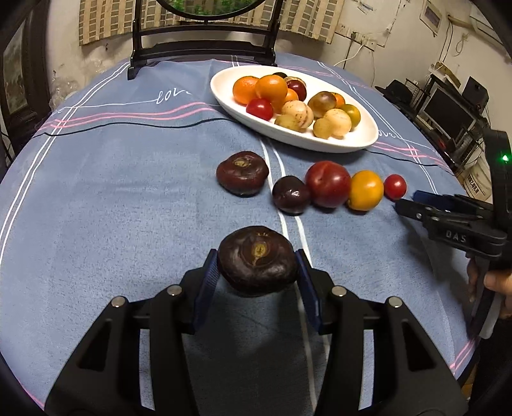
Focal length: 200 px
Input: Swinging the camera left or right would put the white plate located at [365, 135] closer to the centre of view. Which is it? Answer in JSON.
Output: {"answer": "right"}
Input: Suppose a camera move to centre the white plate located at [365, 135] is too small. Which side of centre will the white plate located at [365, 135] still be on, left or right? Answer in JSON.
Output: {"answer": "right"}
